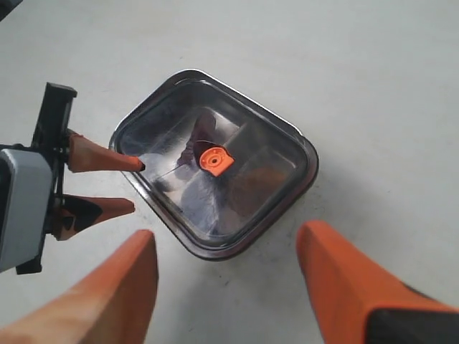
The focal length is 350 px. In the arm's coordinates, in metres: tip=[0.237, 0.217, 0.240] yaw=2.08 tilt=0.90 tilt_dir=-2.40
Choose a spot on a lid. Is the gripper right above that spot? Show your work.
Lid: pixel (183, 125)
Going straight down, the gripper lands at: (300, 321)
Error right in the picture ≈ -0.140 m
Error up in the picture ≈ 0.254 m
Picture right, in the arm's axes = (cos(yaw), sin(yaw)) = (cos(2.08), sin(2.08)) = (-0.487, 0.873)
Picture up, in the arm's axes = (-sin(yaw), cos(yaw)) = (-0.873, -0.487)
Move = error right × picture right + error up × picture up = -0.140 × (-0.487, 0.873) + 0.254 × (-0.873, -0.487) = (-0.154, -0.246) m
Goal = tip + move = (0.237, 0.217) + (-0.154, -0.246) = (0.083, -0.029) m
Distance to move = √((-0.154)² + (-0.246)²) = 0.290 m
Lined up (within 0.02 m)? 0.290 ≥ 0.02, so no
